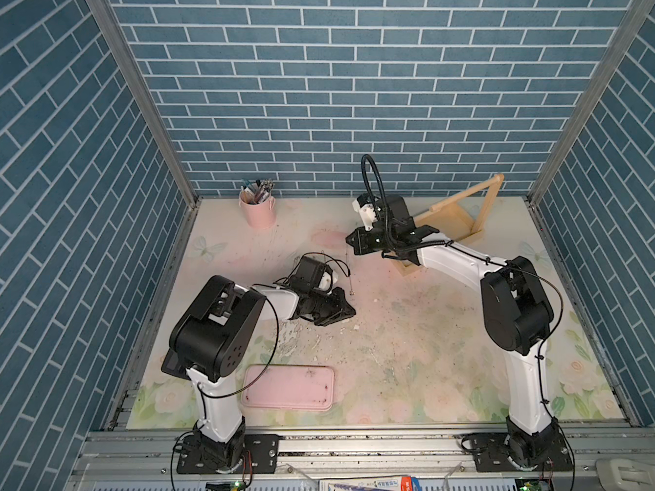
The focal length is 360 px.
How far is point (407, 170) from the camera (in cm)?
118.6
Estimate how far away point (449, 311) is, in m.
0.974
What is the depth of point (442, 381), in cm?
85.6
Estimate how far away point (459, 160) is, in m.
1.153
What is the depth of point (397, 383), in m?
0.849
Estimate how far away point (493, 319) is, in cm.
56.8
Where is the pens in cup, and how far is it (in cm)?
(259, 190), 102.0 cm
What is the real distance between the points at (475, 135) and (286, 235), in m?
0.655
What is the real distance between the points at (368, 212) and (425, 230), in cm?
18.7
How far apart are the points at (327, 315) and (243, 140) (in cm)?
58.9
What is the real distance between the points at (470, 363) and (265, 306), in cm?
57.8
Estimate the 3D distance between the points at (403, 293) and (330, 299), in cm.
23.5
